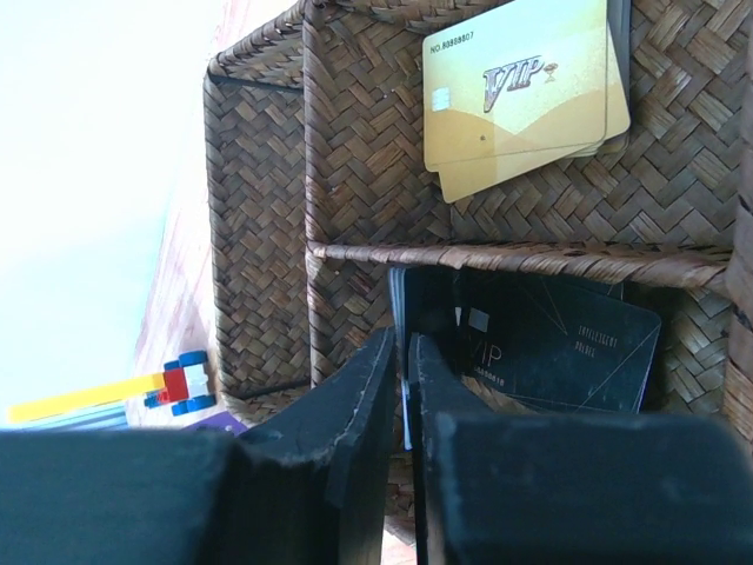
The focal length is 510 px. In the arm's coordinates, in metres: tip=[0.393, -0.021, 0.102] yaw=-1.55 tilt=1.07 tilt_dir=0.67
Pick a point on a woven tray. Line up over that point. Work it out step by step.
Woven tray: pixel (702, 214)
Where the gripper would land: (543, 312)
Error right in the picture ~ 0.050 m
Error up in the picture ~ 0.036 m
Picture right, in the arm's axes = (cos(yaw), sin(yaw)) = (cos(-1.55), sin(-1.55)) = (0.021, -1.000)
Picture up, in the arm's axes = (-sin(yaw), cos(yaw)) = (1.000, 0.021)
Move = error right * picture right + error up * picture up = 0.050 * (0.021, -1.000) + 0.036 * (1.000, 0.021) = (0.037, -0.049) m
Target = tip + move = (0.393, -0.021) + (0.037, -0.049) = (0.430, -0.070) m
Distance to move = sqrt(0.037**2 + (-0.049)**2) = 0.061 m
Already lined up (within 0.02 m)? 0.061 >= 0.02, so no
